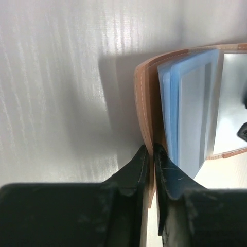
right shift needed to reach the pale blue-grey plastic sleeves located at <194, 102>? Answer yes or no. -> Yes
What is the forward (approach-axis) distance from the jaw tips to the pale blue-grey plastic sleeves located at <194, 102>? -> Roughly 13 millimeters
